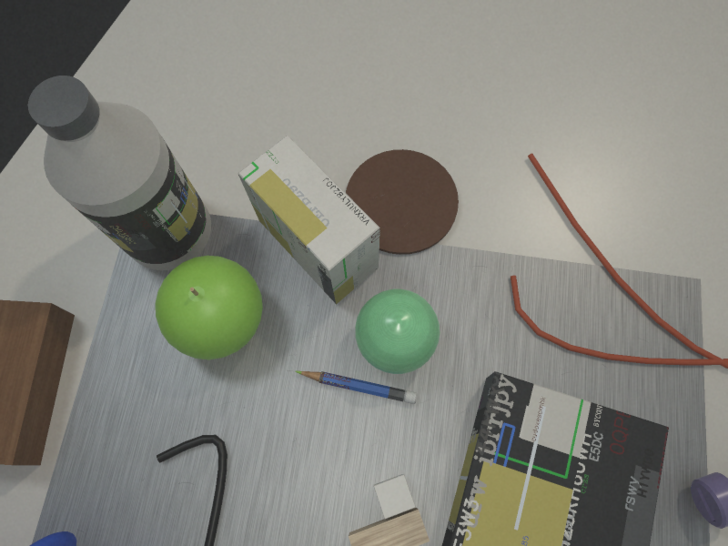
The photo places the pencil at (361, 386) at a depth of 40.3cm.
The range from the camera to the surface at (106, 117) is 31.4cm.
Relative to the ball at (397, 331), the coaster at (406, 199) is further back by 8.6cm.
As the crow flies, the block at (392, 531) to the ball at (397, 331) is 12.2cm.
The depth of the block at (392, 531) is 35.9cm.
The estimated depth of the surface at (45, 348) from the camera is 39.5cm.
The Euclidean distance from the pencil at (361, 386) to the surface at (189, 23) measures 35.1cm.
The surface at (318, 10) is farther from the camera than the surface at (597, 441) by 15.1cm.
